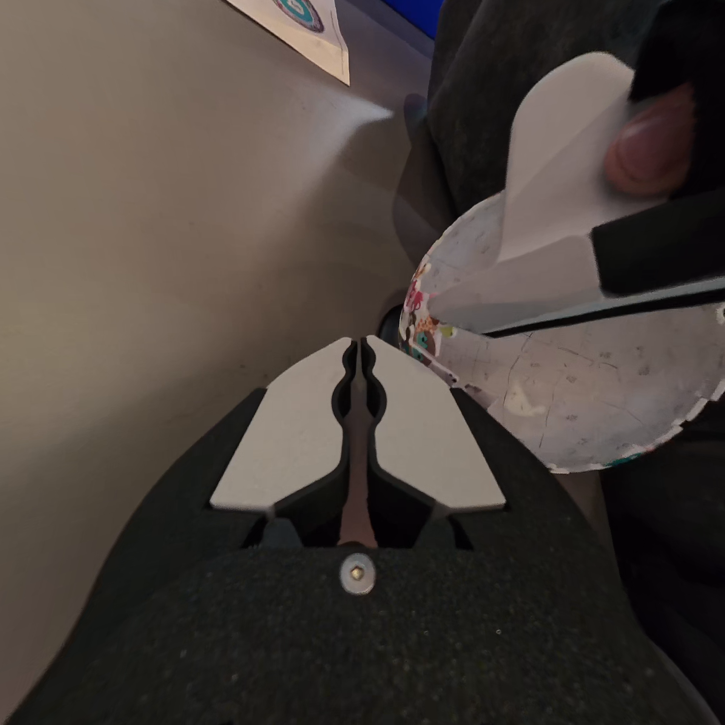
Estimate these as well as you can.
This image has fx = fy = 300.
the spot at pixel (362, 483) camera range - 15.2 cm
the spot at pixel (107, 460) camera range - 9.8 cm
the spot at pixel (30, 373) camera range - 9.3 cm
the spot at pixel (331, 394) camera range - 9.3 cm
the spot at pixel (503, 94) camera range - 18.9 cm
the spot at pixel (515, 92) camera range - 18.4 cm
